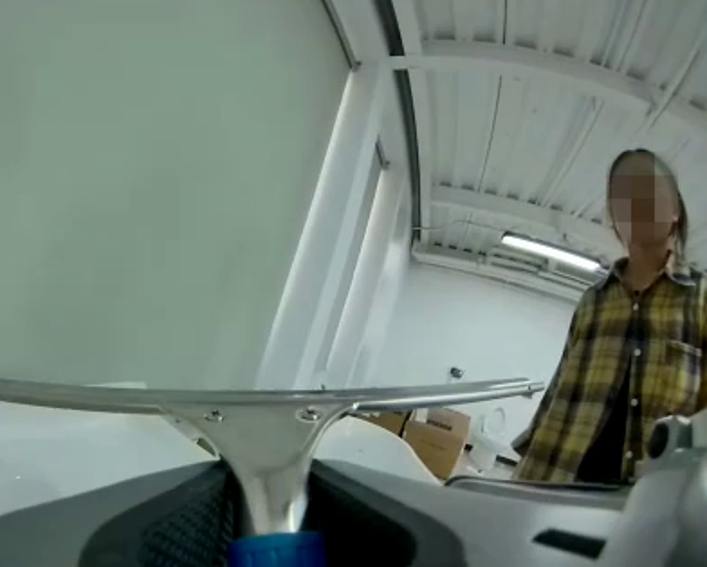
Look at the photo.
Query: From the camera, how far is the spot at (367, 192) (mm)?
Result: It's 2294 millimetres away.
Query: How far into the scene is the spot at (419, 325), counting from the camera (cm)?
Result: Its depth is about 447.8 centimetres.
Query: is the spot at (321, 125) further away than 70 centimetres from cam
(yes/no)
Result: Yes
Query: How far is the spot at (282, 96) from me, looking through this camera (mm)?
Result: Estimated at 947 millimetres.
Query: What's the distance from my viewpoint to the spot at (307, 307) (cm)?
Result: It's roughly 124.4 centimetres from the lens.
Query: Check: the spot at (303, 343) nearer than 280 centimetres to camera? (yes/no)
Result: Yes
